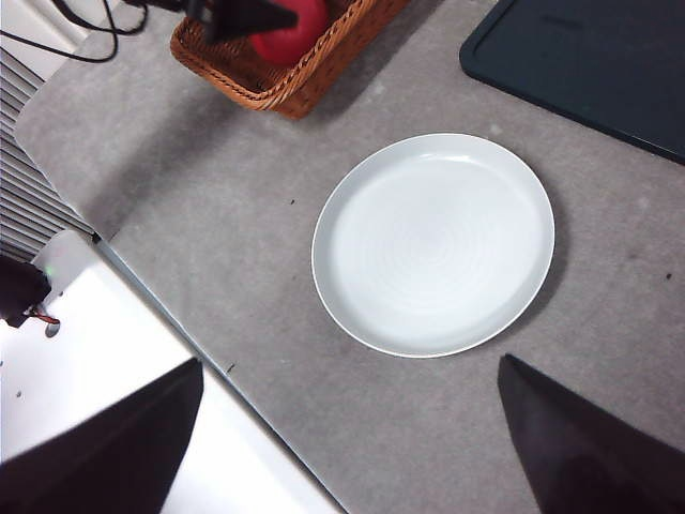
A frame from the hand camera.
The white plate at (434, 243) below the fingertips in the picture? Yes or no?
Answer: No
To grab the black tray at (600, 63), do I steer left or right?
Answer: Right
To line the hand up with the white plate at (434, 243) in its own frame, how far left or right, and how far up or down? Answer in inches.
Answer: 2.6 inches to the right; 2.2 inches down
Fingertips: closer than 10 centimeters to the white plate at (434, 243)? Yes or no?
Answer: No
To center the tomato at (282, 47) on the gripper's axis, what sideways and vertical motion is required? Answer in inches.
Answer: 2.6 inches to the left; 3.6 inches up
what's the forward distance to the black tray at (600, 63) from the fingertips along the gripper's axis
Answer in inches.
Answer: 12.2 inches
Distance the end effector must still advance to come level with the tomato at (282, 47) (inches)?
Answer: 15.9 inches
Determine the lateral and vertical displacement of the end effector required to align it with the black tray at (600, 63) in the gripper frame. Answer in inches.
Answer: 7.8 inches to the right; 3.0 inches up
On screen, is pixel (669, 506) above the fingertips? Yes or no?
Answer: No
